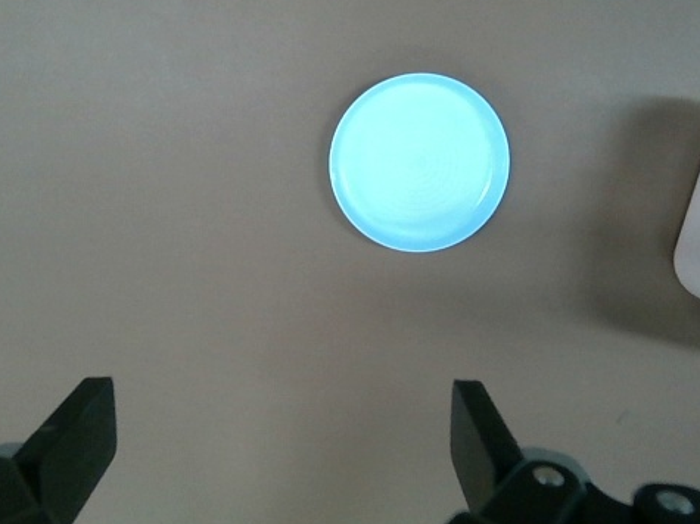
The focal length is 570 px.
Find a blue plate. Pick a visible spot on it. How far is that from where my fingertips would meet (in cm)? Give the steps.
Where the fingertips would meet: pixel (282, 411), depth ~ 16.4 cm
Blue plate: pixel (420, 152), depth ~ 60.5 cm
Ahead = object depth - fingertip depth = 60.5 - 16.4 = 44.1 cm
Right of the fingertips ~ 11.8 cm
Down from the fingertips ~ -10.9 cm
Distance = sqrt(ahead**2 + right**2 + down**2) = sqrt(44.1**2 + 11.8**2 + (-10.9)**2) = 46.9 cm
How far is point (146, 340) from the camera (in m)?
0.64
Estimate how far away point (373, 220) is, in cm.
61.2
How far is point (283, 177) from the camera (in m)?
0.62
